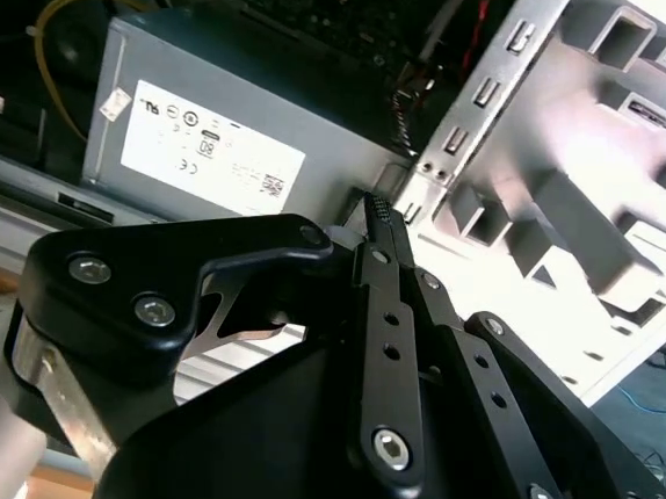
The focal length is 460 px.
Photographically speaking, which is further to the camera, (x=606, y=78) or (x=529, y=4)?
(x=606, y=78)

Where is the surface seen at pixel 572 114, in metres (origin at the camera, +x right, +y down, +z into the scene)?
(0.179, -0.101, 0.339)

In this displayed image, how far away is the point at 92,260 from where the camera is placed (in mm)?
80

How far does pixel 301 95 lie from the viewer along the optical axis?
215 mm

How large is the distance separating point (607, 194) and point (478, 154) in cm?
11.3

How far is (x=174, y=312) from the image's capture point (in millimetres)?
77

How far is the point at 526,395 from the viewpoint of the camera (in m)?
0.10

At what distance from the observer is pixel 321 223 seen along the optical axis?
22.8 cm

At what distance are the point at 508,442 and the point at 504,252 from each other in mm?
355

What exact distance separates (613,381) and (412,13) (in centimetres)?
43.2

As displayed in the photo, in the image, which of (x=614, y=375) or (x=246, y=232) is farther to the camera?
(x=614, y=375)

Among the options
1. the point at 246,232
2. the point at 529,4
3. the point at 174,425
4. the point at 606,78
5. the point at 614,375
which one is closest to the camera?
the point at 174,425

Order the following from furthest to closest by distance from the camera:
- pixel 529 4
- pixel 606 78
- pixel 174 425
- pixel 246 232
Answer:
pixel 606 78 > pixel 529 4 > pixel 246 232 > pixel 174 425

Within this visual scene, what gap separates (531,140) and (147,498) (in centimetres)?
36.4

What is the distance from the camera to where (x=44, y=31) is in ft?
1.07

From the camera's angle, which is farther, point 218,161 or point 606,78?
point 606,78

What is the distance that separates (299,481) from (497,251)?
1.232ft

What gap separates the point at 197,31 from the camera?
0.748ft

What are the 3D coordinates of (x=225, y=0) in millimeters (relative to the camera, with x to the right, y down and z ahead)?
(-73, -170, 313)

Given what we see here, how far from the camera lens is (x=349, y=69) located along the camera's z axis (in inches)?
12.92

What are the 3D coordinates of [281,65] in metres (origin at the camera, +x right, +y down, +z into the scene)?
(-0.028, -0.100, 0.250)

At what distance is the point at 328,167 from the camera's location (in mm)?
213
